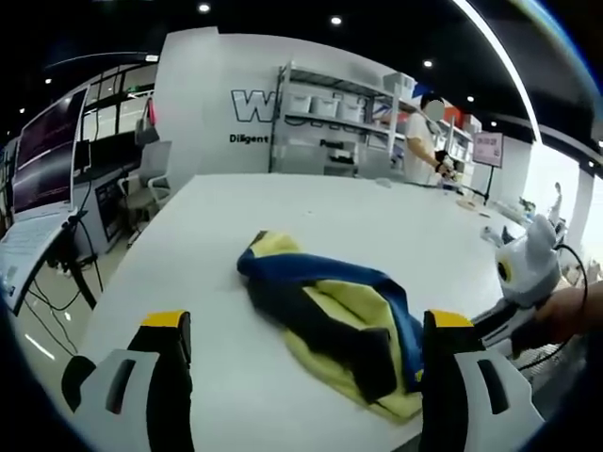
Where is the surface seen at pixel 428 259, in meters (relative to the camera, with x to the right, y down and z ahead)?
(0.301, 0.083, 0.423)

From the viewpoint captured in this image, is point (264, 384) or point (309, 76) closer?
point (264, 384)

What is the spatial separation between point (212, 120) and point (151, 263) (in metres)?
2.513

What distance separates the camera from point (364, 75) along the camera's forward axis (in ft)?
8.203

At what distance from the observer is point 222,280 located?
0.300 metres

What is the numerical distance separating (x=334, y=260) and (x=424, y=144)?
62.86 inches

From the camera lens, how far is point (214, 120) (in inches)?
84.28

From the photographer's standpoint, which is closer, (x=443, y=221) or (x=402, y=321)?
(x=402, y=321)

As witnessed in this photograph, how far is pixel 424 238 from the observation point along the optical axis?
529 mm

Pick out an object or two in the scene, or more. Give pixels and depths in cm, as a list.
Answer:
- white table (311,202): 70.6 cm

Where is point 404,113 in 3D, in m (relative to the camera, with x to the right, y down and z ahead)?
(1.786, -2.042, 2.897)

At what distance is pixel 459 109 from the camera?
3.251 m

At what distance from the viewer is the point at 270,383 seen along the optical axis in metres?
0.159

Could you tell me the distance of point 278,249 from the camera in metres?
0.350

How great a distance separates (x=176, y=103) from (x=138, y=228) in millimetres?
1603

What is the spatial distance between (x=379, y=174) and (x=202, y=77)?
270.9cm

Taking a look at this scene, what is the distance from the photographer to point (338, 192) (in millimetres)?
879

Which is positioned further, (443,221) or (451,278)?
(443,221)
